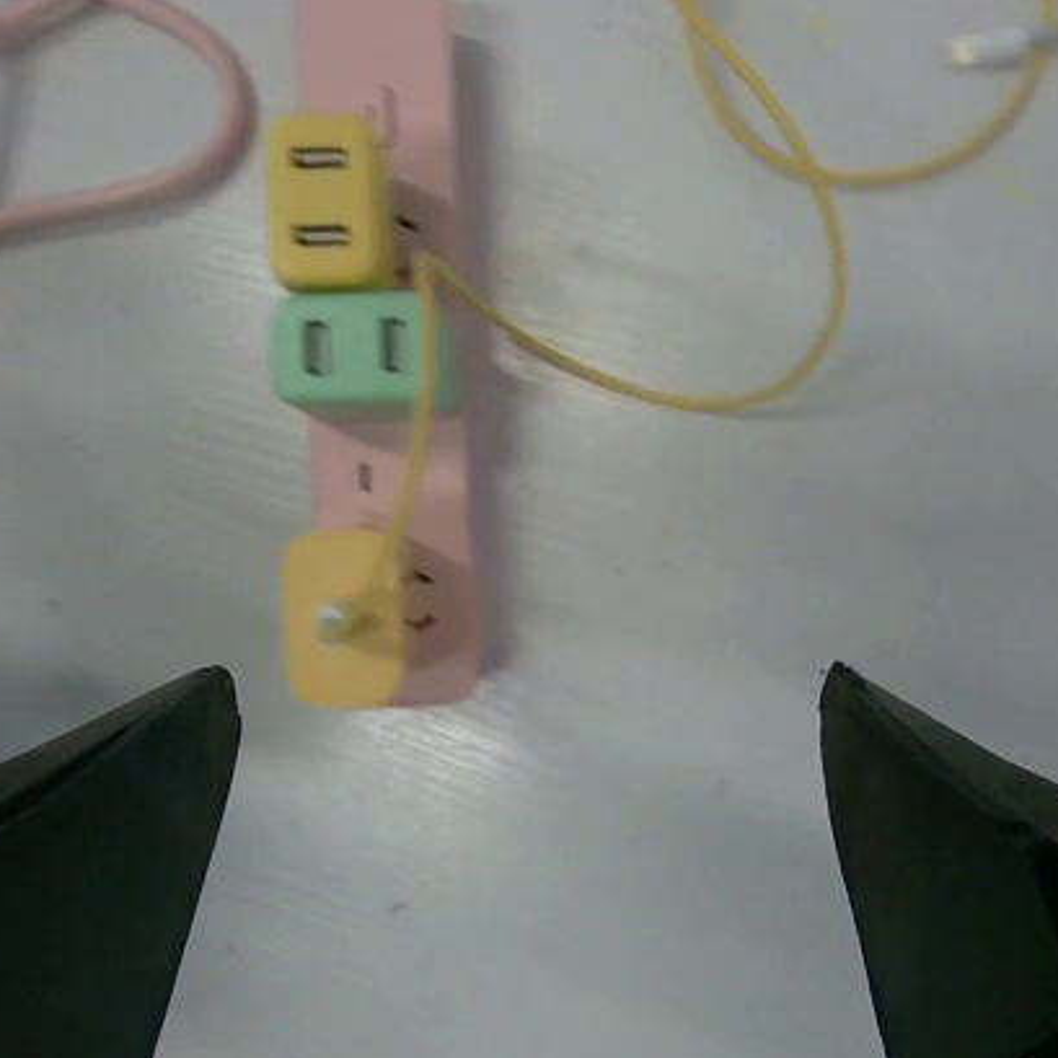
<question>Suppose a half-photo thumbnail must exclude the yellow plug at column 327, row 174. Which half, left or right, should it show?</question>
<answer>right</answer>
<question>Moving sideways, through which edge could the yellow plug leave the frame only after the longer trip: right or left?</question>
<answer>right</answer>
